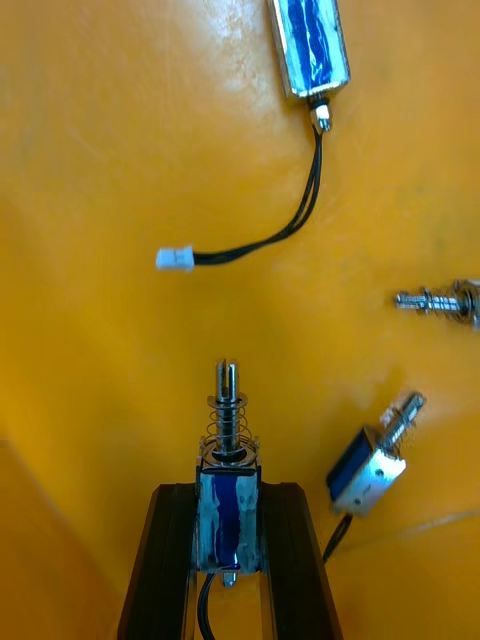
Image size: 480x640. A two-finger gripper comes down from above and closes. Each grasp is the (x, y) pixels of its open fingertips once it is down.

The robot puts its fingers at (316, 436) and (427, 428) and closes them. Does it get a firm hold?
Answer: Yes

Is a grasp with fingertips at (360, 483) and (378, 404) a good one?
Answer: No

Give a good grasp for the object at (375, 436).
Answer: [[327, 429], [409, 461]]

